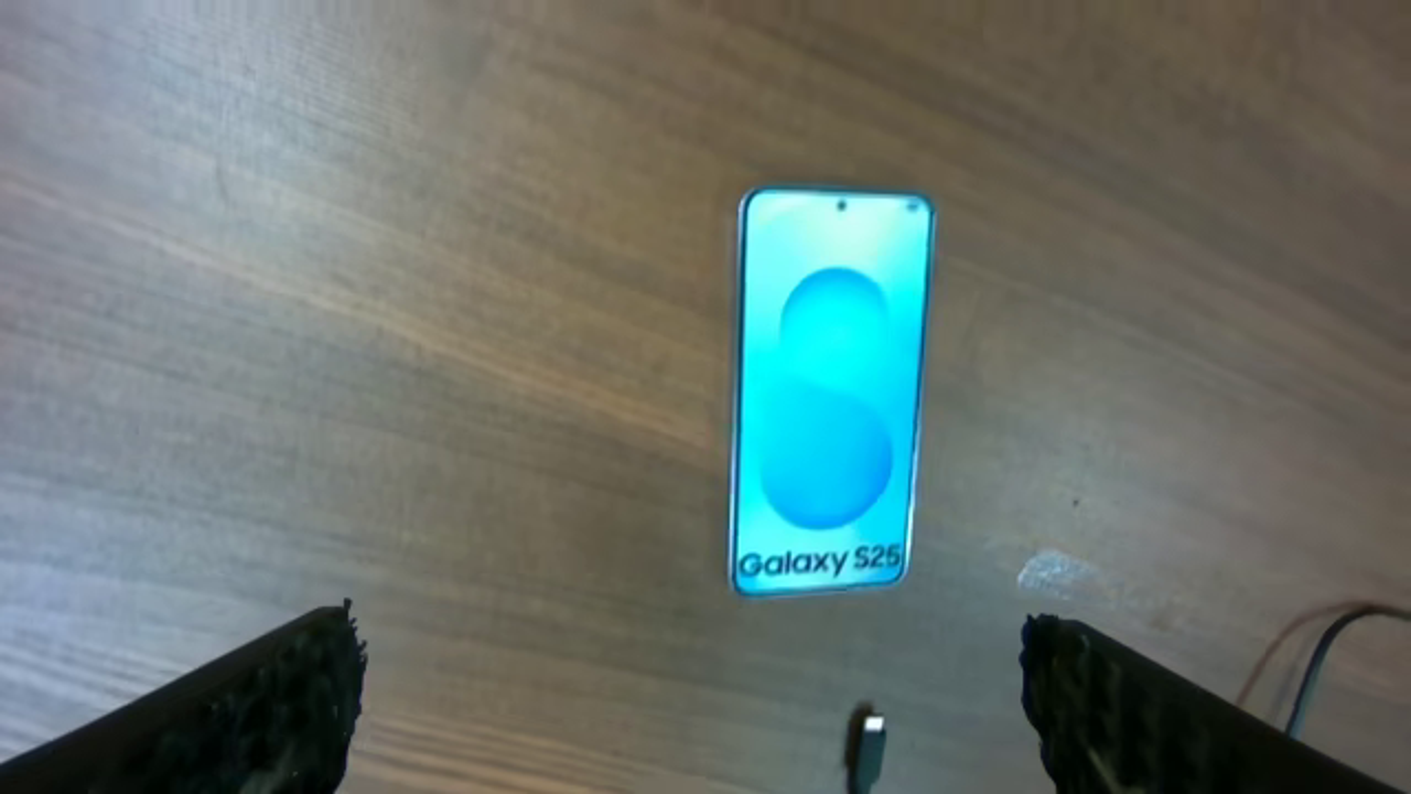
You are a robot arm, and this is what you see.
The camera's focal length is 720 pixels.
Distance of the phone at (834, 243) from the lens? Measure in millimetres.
approximately 244 mm

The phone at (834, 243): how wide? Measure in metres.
approximately 0.069 m

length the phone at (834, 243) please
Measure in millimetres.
approximately 144 mm

